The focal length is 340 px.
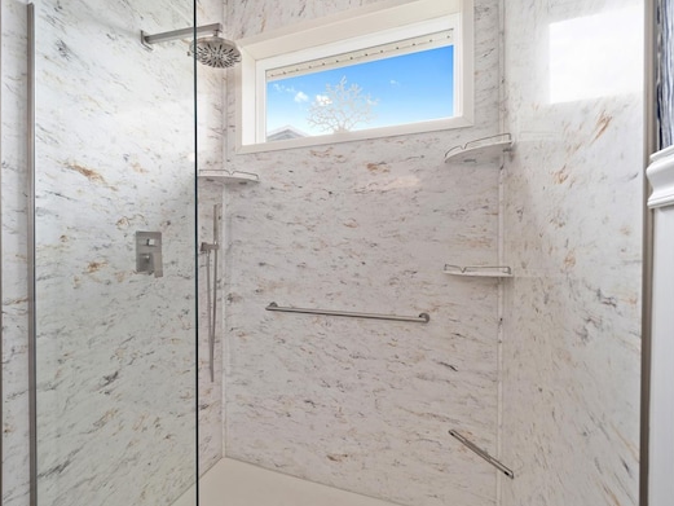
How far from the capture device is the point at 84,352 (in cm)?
104

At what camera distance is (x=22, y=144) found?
38.4 inches

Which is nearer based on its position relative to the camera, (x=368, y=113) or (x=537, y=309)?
(x=537, y=309)

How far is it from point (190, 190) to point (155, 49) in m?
0.48

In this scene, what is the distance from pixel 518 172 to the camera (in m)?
1.30

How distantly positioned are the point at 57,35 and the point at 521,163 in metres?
1.59

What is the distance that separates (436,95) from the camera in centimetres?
169

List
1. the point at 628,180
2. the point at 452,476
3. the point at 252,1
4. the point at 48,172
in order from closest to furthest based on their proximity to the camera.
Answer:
the point at 628,180 < the point at 48,172 < the point at 452,476 < the point at 252,1

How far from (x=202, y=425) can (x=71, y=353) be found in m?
0.97

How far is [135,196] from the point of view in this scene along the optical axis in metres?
1.03

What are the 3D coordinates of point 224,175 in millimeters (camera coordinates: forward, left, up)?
(1671, 568, 389)

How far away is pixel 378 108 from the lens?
1758 millimetres

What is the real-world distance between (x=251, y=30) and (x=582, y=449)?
7.31ft

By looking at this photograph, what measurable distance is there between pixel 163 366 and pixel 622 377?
109cm

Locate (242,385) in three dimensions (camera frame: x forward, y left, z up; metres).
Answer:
(1.88, 0.54, -0.74)

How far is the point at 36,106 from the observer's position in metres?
0.99

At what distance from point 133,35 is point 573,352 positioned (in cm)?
151

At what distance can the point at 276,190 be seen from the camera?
1815 mm

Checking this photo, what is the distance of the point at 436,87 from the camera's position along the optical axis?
5.58 feet

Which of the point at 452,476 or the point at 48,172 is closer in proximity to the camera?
the point at 48,172

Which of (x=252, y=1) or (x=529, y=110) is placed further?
(x=252, y=1)

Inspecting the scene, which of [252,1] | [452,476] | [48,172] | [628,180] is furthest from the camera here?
[252,1]

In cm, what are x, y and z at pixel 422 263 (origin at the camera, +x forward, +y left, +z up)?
(161, -39, -5)
